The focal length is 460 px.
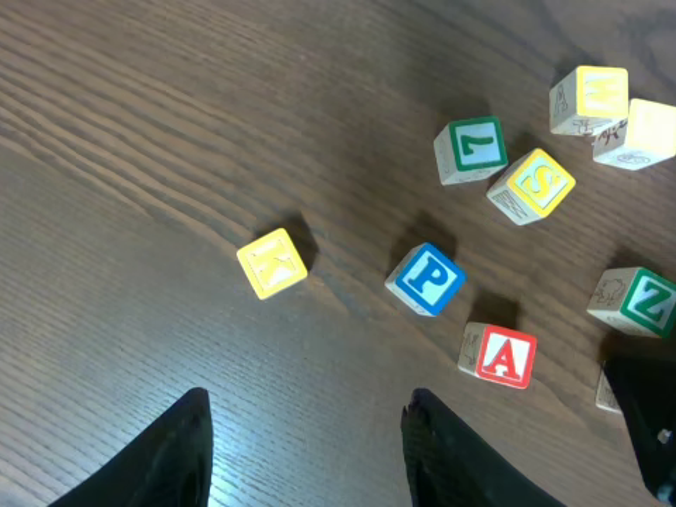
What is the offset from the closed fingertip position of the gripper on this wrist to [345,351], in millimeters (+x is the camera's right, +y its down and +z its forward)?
(12, 25, 182)

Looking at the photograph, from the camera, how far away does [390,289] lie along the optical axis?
0.280 metres

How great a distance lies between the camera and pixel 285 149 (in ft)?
0.938

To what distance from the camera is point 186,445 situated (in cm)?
7.5

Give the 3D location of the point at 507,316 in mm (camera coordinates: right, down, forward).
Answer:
(103, 38, 287)

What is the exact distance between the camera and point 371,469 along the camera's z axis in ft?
0.889

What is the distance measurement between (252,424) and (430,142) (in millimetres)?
204

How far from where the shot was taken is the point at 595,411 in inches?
11.24

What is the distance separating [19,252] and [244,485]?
0.196 metres

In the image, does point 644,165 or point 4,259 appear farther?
point 644,165

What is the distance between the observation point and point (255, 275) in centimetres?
24.7

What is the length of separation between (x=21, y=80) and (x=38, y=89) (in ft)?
0.041

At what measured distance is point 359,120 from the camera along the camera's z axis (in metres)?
0.292

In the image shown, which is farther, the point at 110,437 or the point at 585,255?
the point at 585,255

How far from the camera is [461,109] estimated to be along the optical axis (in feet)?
0.978

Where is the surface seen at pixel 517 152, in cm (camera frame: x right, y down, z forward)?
(11.3, -6.4, 29.8)

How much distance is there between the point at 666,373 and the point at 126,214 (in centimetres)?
30.4

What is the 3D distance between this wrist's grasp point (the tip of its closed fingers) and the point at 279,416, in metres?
0.187

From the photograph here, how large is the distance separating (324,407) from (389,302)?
0.243ft

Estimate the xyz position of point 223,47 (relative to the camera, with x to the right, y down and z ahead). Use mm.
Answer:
(-74, -133, 289)

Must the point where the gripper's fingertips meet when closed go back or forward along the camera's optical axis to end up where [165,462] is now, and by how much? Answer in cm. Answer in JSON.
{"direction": "back", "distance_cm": 2.9}

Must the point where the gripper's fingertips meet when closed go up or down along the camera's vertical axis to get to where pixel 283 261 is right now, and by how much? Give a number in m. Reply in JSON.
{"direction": "up", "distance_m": 0.030}

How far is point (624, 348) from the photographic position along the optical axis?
0.955ft

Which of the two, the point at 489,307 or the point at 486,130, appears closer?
the point at 486,130

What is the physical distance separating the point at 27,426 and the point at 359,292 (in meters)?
0.214
